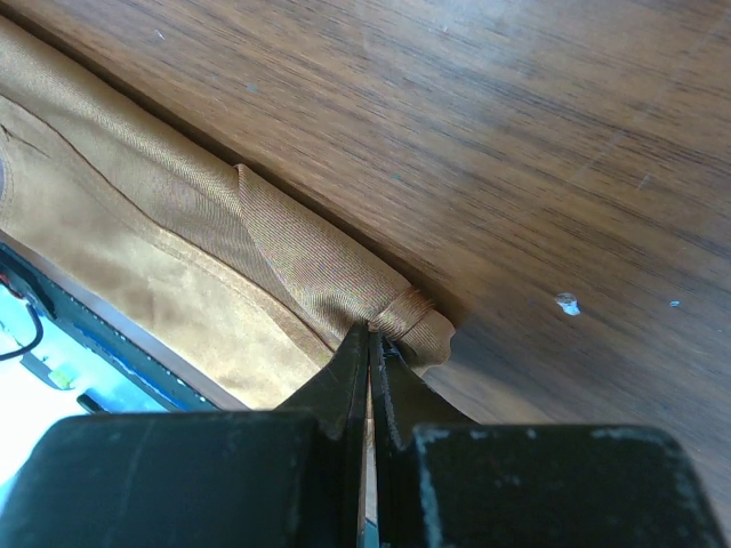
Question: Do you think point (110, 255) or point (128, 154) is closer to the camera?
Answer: Point (128, 154)

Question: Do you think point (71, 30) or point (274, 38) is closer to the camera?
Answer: Point (274, 38)

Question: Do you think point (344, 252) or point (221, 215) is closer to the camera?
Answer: Point (344, 252)

